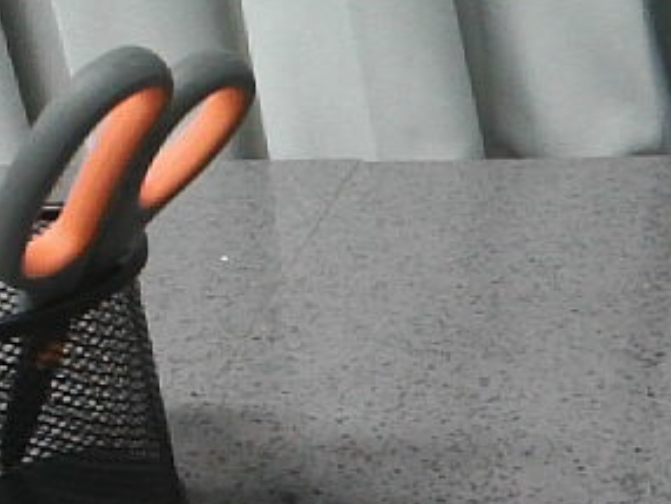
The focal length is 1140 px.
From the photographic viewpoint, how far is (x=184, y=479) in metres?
0.390

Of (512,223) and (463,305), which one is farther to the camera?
(512,223)

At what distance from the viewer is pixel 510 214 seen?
570 mm

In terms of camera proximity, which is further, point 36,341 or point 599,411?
point 599,411

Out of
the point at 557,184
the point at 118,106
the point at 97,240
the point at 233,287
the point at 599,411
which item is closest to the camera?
the point at 118,106

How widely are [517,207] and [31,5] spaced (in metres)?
0.331

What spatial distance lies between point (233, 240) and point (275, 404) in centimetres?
16.4

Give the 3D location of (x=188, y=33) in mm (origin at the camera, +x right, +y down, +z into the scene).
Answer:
(-86, -128, 679)

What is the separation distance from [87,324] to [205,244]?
0.270m

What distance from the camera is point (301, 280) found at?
1.733ft

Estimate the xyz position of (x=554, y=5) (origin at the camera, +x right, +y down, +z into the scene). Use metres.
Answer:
(0.122, -0.137, 0.649)

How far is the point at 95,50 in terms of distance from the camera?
68.4 centimetres

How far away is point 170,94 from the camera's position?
0.263 meters

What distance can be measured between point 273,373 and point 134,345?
0.416ft

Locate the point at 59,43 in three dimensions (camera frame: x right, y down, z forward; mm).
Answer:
(-171, -129, 712)

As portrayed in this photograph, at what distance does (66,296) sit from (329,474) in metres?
0.126

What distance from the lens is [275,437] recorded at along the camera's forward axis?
409mm

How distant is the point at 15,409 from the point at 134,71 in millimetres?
108

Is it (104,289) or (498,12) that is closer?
(104,289)

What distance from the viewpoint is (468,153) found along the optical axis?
0.669 m

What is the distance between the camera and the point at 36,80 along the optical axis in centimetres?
72.9

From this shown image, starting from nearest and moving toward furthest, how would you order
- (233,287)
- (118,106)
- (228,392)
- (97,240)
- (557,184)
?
(118,106) < (97,240) < (228,392) < (233,287) < (557,184)

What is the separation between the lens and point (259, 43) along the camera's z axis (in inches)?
26.40
